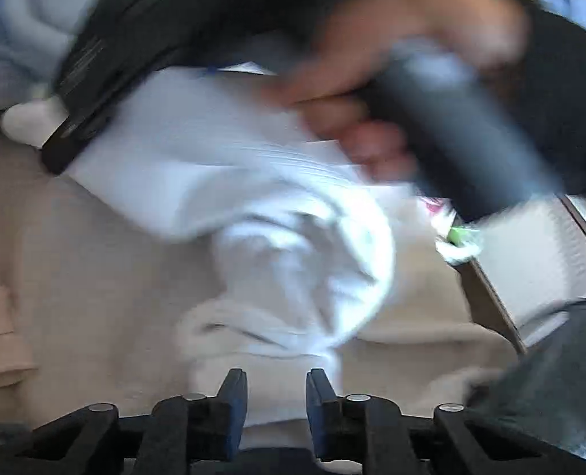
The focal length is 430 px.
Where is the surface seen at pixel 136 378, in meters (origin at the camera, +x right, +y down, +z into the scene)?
(-0.075, 0.067, 0.188)

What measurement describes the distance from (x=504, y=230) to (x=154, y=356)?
80.1 cm

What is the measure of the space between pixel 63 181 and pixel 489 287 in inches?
32.73

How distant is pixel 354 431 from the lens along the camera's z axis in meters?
0.094

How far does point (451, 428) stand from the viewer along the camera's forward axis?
8.1cm

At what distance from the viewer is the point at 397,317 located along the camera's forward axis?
300mm

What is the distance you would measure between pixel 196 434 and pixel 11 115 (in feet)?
0.817

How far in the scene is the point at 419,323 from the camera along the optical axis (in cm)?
30.2

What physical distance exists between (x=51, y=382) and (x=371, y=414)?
0.155 meters

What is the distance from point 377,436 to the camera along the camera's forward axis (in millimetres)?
80

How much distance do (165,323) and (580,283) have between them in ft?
2.506

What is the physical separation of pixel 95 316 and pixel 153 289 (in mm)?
35

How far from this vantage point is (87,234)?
9.04 inches

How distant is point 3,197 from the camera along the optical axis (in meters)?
0.218

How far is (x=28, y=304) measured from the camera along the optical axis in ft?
0.621

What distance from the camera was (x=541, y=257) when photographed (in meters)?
0.746

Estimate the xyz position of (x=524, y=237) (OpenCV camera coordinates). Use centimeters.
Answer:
(46.7, -1.0, 77.7)

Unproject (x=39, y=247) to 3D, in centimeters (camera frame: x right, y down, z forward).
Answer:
(-14.4, 0.3, 21.4)
